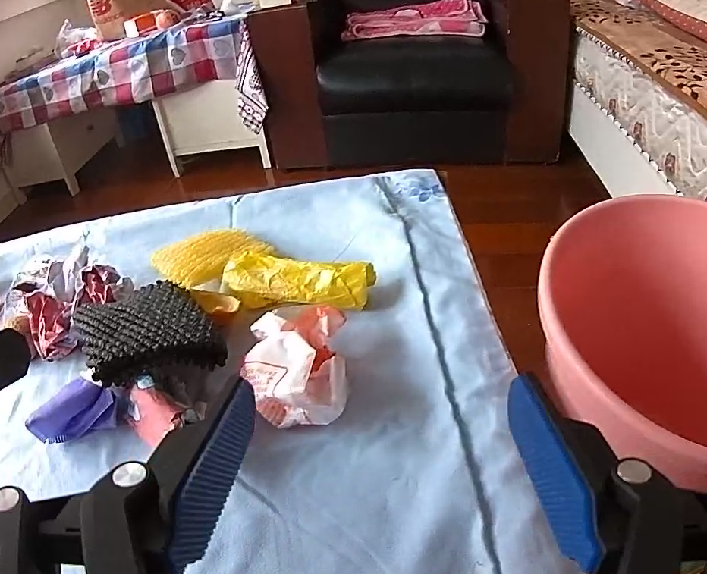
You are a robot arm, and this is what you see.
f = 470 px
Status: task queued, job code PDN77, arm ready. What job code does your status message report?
The job code is PDN77.
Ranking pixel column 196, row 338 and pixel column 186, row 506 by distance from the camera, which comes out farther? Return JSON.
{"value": "pixel column 196, row 338"}
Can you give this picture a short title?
Crumpled Wrappers on a Blue Cloth Beside a Pink Tub.
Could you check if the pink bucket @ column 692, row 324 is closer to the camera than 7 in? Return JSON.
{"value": false}
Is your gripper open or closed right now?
My gripper is open, with its two blue-padded jaws spread apart.
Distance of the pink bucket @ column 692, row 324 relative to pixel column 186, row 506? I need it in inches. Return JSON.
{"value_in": 15.9}
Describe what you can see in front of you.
Crumpled wrappers, a crumpled plastic bag and a black textured item lie on a light blue cloth next to a pink tub, with a black seat, a checked tablecloth and the edge of a bed in the background.
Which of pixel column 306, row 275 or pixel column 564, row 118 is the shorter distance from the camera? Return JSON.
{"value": "pixel column 306, row 275"}
